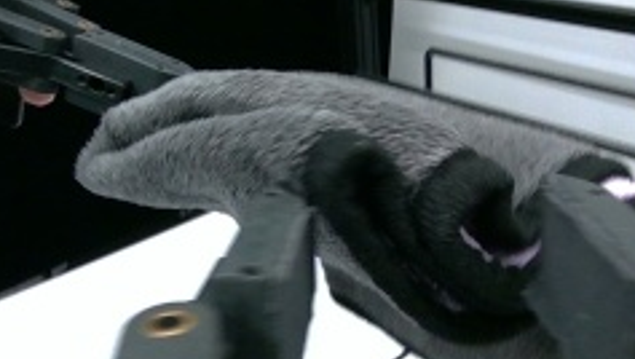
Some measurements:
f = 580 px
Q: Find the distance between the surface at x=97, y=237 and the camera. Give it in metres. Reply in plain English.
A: Maybe 1.580 m.
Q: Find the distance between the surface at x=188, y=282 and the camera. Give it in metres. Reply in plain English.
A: Maybe 0.588 m.
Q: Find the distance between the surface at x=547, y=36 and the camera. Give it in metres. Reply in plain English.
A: Maybe 1.448 m.
